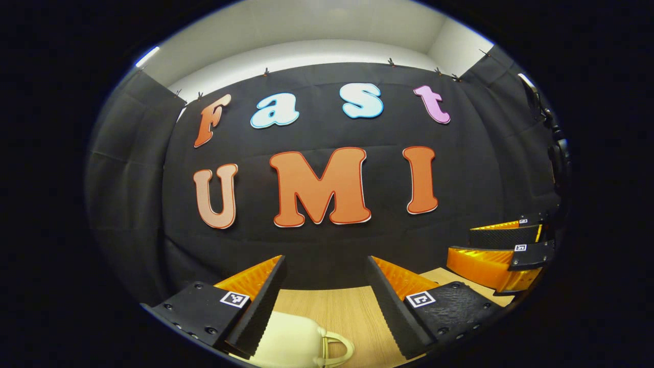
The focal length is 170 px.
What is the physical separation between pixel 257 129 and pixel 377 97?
0.589 metres

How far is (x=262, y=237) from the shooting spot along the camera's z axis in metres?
0.644

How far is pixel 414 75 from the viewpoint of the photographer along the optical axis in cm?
60.9

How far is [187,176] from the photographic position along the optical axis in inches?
27.62

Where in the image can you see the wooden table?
(352, 311)

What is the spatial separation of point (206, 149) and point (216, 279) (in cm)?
86.7

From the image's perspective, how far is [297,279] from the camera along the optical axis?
0.636 m

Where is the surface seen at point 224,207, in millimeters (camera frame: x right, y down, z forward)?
(-481, 109, 652)

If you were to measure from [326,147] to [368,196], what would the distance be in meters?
0.273

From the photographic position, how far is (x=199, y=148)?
0.711 meters

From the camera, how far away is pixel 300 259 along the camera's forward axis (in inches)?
24.90

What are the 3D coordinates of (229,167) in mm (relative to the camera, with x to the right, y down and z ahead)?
(-453, -102, 658)

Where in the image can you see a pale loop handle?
(337,350)

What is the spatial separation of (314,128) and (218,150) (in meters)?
0.513

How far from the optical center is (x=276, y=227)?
64.0 centimetres

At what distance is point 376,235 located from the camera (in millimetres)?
612
